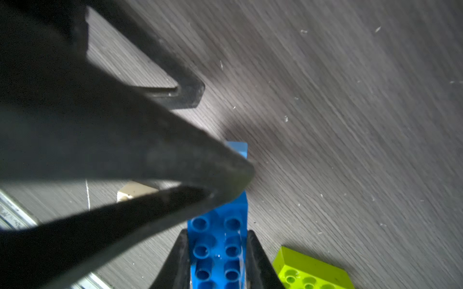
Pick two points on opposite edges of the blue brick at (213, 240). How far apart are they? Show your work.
Real span ≈ 2.8 cm
Edges: (188, 240), (246, 240)
Apparent span = 246 - 188 = 58 px
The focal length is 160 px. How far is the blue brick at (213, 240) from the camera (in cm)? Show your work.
Distance = focal length × real span / apparent span = 160 × 2.8 / 58 = 7.7 cm
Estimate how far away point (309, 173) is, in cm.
13.1
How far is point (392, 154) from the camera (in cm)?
11.6
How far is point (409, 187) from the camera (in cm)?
12.1
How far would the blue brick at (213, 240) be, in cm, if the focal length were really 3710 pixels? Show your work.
Distance = focal length × real span / apparent span = 3710 × 2.8 / 58 = 179.1 cm
